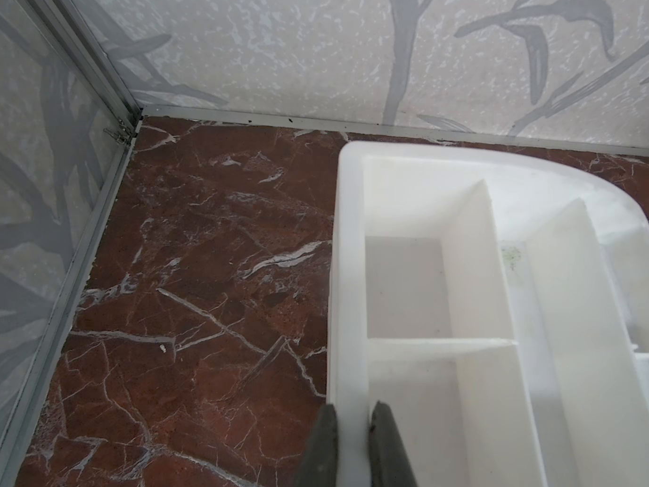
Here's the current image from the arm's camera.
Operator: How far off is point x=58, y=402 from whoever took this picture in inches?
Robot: 13 in
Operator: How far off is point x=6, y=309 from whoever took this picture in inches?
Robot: 14 in
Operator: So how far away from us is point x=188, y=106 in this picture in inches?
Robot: 20 in
